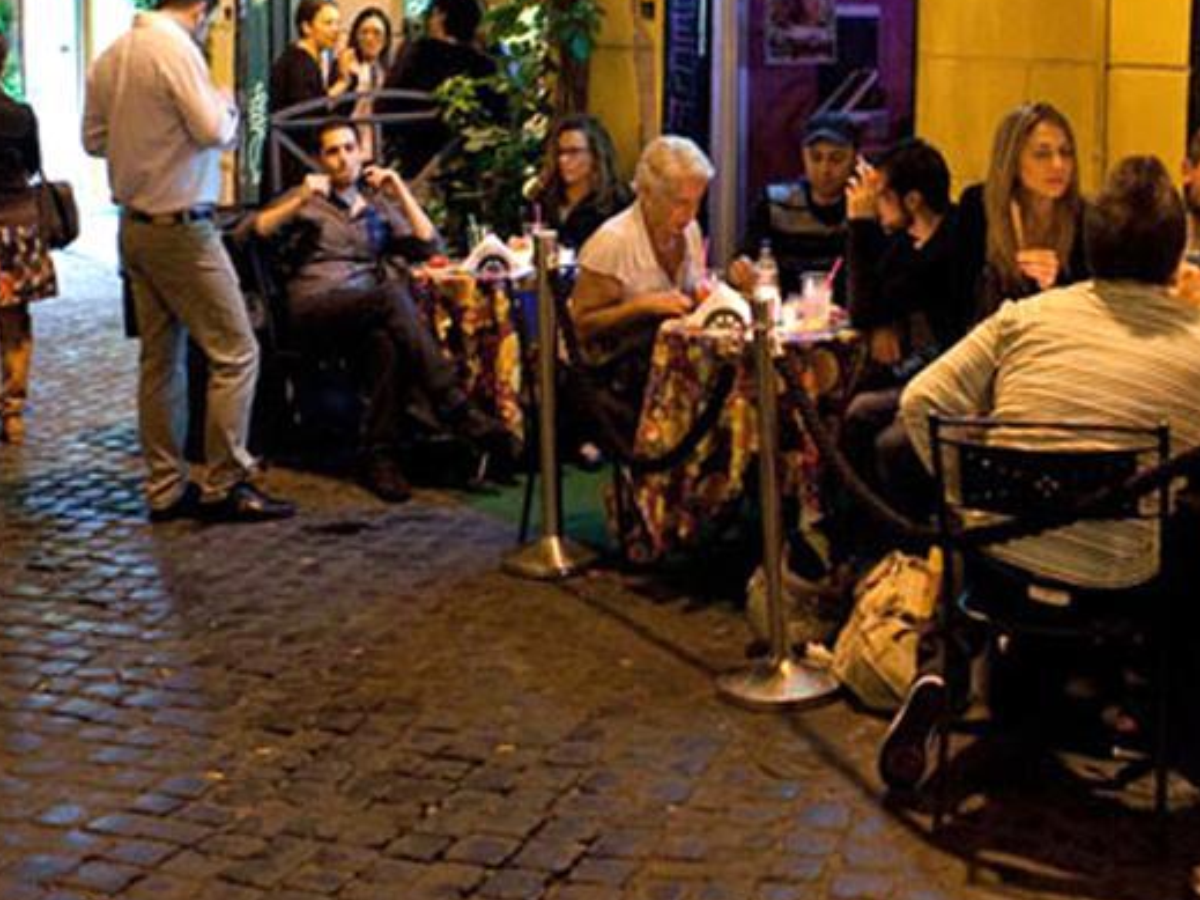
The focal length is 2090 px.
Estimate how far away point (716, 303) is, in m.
6.66
